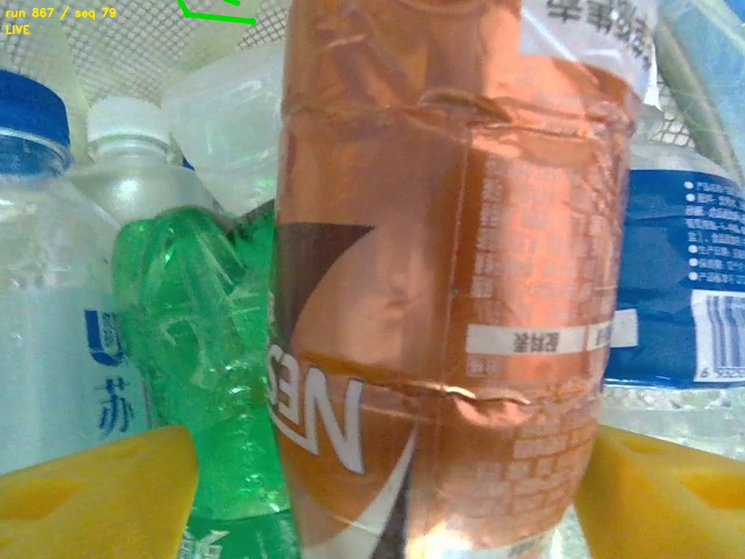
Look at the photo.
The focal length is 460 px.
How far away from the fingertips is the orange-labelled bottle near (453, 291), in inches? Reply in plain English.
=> About 1.8 inches straight-line.
